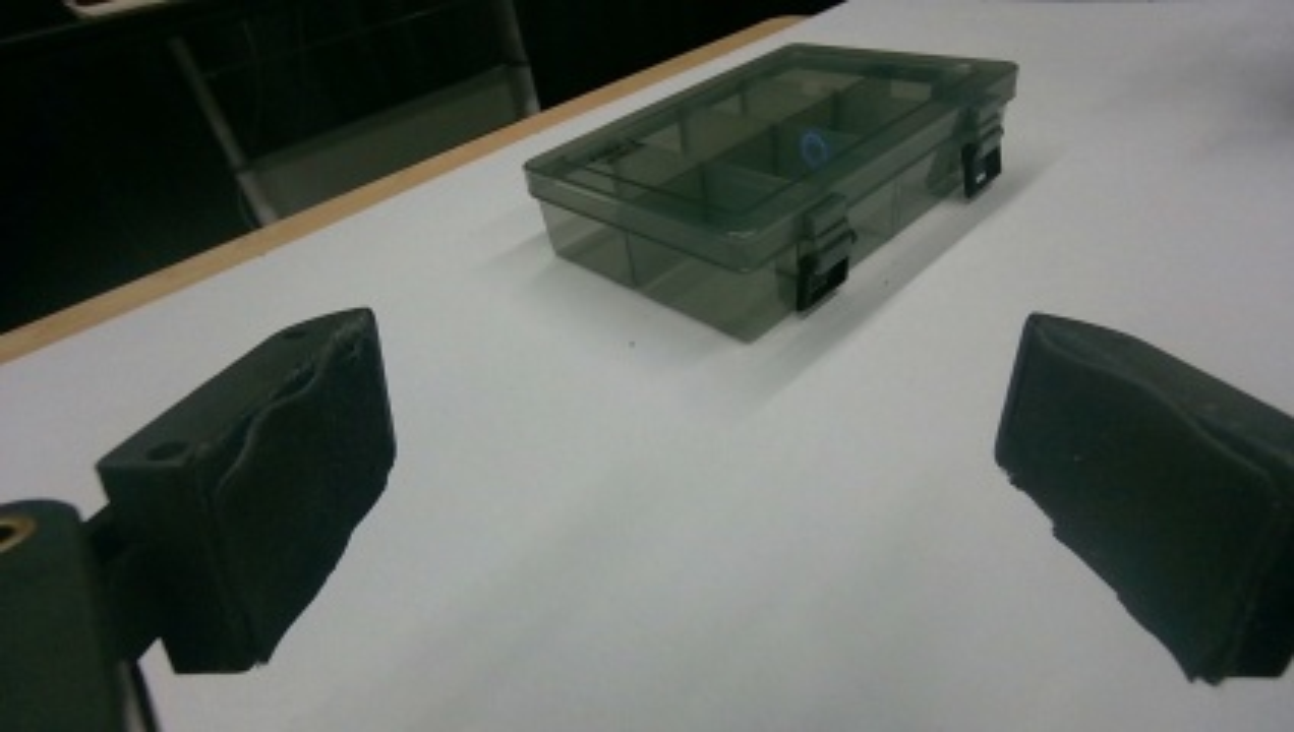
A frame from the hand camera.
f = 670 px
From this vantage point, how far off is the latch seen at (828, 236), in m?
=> Estimated at 0.240 m.
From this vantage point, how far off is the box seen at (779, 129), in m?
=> Estimated at 0.304 m.
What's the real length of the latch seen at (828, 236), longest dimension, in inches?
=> close to 1.5 in
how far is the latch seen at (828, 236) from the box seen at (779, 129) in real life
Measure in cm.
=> 8.9 cm or so.
